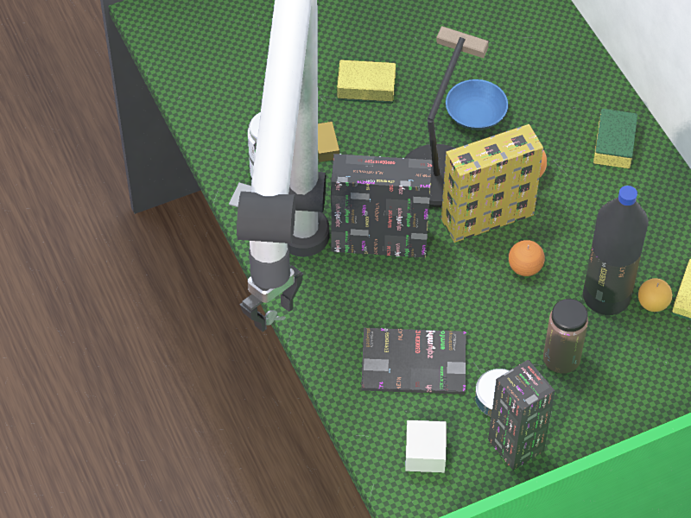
Judging by depth only, is the spot at pixel (x=250, y=164) nearer to the viewer than the box at (x=521, y=414)? no
How far does the book at (x=414, y=361) lie from the point of view of this shot, in metres? ~3.39 m
Between the bottle at (x=615, y=254) and the spot at pixel (x=139, y=45), which is nearer the lens? the bottle at (x=615, y=254)
Compare the spot at pixel (x=484, y=394) with the spot at pixel (x=243, y=281): which one is closer to the camera? the spot at pixel (x=484, y=394)
Need depth of the spot at pixel (x=457, y=120) from the camera. I need it in metres. ~3.67 m
I'd like the distance from the camera to the spot at pixel (x=637, y=257). I need it in metres. ~3.34 m
